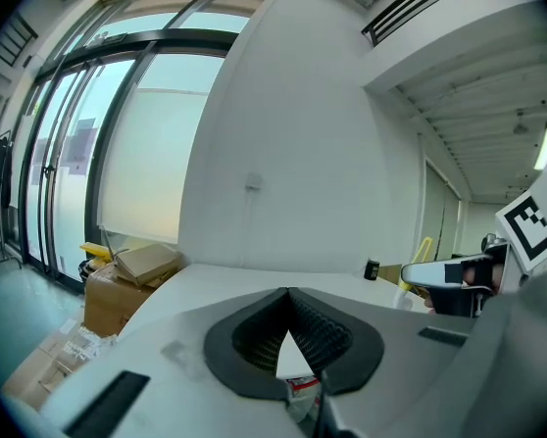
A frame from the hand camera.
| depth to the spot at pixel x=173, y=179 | 93.1 centimetres |
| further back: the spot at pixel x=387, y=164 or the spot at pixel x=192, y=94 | The spot at pixel x=387, y=164 |
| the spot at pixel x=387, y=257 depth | 113.5 centimetres |
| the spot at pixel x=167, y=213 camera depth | 94.3 centimetres |
